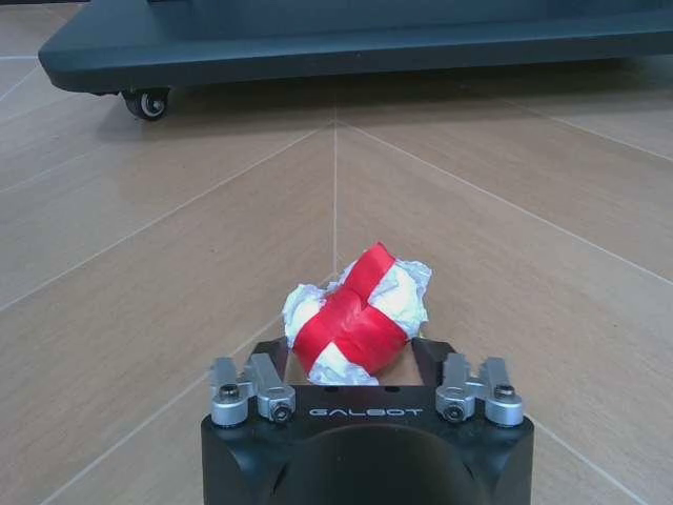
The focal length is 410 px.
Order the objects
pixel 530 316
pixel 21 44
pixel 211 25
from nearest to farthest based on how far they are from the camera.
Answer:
1. pixel 530 316
2. pixel 211 25
3. pixel 21 44

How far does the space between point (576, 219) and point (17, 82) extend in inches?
25.40

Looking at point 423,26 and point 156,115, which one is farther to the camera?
point 156,115

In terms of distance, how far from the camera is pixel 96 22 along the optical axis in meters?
0.384

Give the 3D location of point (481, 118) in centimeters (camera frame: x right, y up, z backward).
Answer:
(14.7, 13.5, -40.1)

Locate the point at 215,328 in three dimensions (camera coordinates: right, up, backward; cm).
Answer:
(-7.2, -4.5, -25.6)

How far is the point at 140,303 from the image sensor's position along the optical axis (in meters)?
0.273

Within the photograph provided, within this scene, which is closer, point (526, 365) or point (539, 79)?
point (526, 365)

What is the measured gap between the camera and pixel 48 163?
1.281ft

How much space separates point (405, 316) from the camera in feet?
0.649

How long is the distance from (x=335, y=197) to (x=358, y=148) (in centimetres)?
7.1

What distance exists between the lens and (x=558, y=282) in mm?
264

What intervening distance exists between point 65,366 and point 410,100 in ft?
1.254

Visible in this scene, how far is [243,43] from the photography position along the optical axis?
0.341 m

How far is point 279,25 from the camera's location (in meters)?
0.361

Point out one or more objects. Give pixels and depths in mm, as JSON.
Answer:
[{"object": "wrapper", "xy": [359, 315], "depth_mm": 195}]

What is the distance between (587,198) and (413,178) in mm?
134

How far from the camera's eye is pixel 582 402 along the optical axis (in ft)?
0.697
